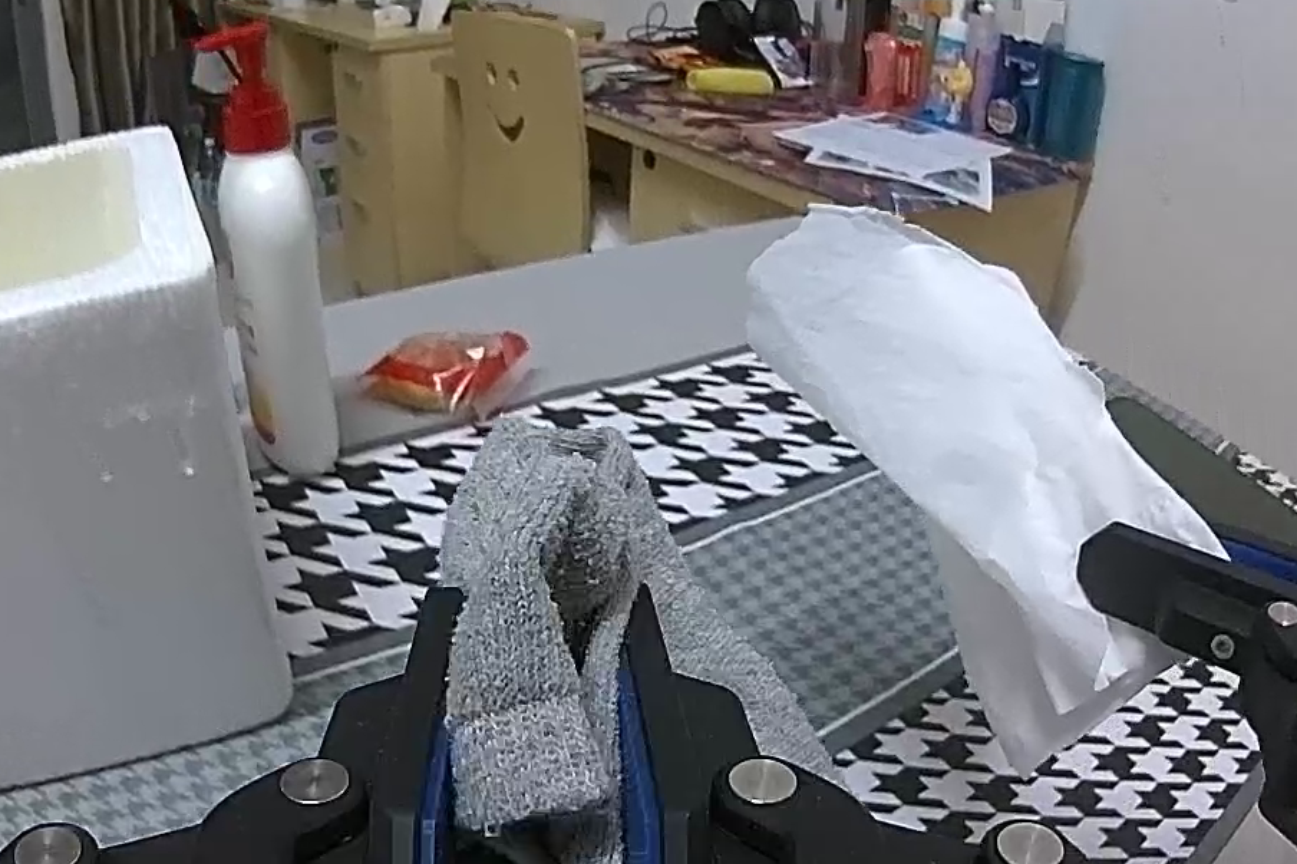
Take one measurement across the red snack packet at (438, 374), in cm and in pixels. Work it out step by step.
Actual span ≈ 8.2 cm
Edges: (359, 377), (518, 371)
Span in the image = √((518 − 359)² + (377 − 371)²) = 159 px
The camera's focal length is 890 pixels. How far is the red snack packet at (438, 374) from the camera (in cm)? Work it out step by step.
Depth = focal length × actual span / span in the image = 890 × 8.2 / 159 = 45.9 cm
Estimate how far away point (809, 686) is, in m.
0.288
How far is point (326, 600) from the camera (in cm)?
32.6
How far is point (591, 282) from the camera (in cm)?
59.0
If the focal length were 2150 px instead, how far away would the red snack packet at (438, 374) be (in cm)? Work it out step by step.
Depth = focal length × actual span / span in the image = 2150 × 8.2 / 159 = 110.9 cm
